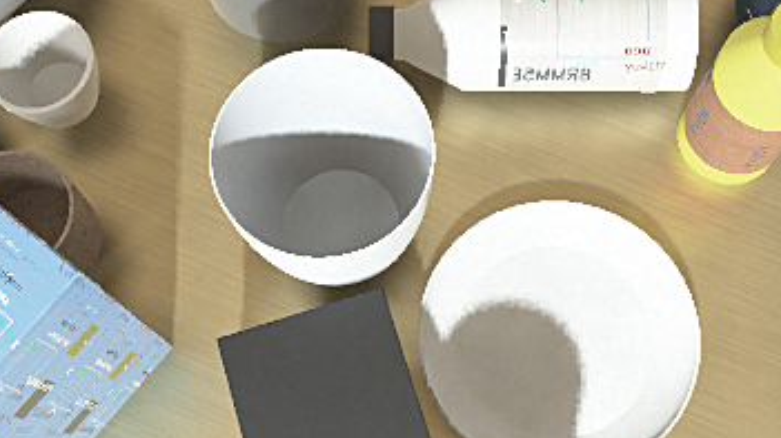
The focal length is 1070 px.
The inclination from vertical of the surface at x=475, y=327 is 90°.
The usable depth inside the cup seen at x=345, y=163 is 0.11 metres.
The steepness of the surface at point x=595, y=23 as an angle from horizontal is 16°.
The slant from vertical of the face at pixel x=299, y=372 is 90°.
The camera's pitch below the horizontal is 73°.
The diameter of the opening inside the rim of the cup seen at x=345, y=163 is 0.09 metres.
